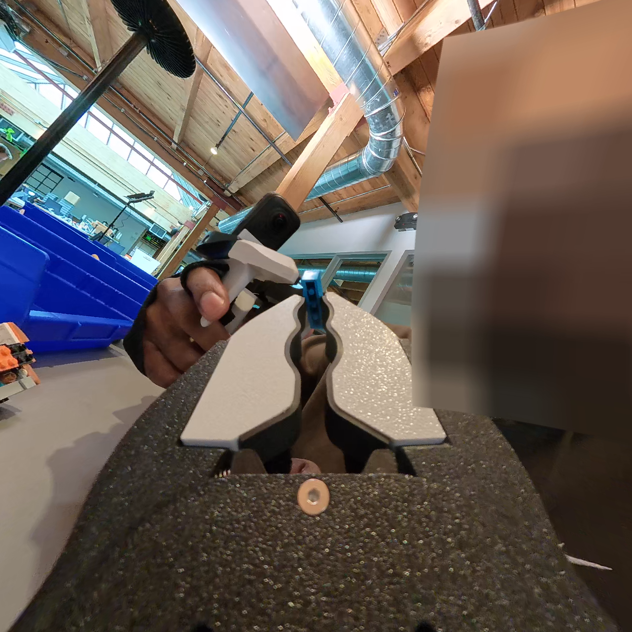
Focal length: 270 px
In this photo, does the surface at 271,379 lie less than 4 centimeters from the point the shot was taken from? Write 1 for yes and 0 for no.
0
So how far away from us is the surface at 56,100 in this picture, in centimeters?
About 470.7 centimeters
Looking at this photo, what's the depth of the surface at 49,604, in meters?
About 0.041 meters
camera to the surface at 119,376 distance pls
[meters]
About 0.339 meters
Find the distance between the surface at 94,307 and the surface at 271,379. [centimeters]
About 45.6 centimeters
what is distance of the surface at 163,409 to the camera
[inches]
About 2.8 inches
